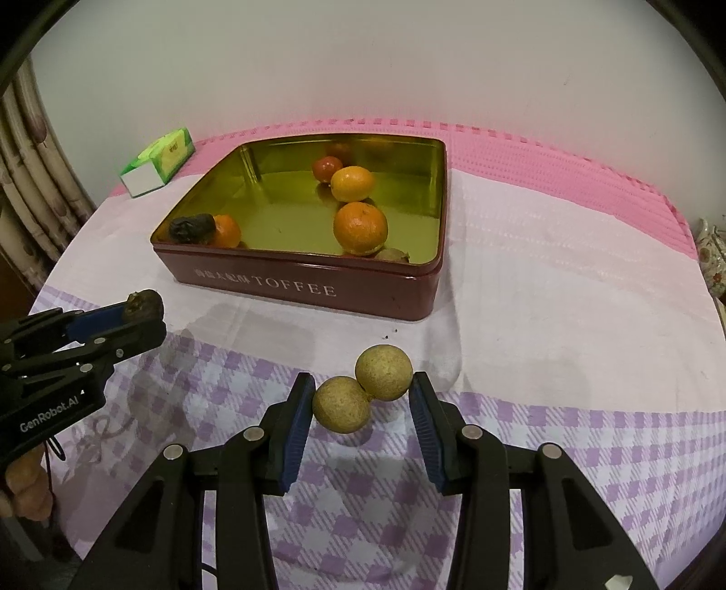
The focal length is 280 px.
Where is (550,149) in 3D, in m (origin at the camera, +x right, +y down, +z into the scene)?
(0.290, -0.243, 0.303)

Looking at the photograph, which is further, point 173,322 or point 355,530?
point 173,322

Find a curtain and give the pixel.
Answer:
(27, 182)

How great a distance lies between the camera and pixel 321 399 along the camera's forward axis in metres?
0.106

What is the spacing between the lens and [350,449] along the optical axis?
0.138 metres

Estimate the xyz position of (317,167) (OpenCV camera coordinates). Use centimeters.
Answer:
(-4.4, -14.4, 25.9)

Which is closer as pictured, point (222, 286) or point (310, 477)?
point (310, 477)

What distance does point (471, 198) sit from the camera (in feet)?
0.804

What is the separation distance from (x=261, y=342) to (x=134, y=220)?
346 millimetres

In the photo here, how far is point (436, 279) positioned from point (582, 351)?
0.406 ft

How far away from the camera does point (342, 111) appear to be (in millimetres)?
374

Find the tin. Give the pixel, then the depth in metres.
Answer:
(295, 284), 0.174 metres

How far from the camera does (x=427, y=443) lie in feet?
0.273

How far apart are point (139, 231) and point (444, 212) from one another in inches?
15.09

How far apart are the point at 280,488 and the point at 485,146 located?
1.365ft

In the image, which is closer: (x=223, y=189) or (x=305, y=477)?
(x=305, y=477)

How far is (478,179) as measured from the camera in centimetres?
26.4

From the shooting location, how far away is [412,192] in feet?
0.837

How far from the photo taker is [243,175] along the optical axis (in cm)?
29.1
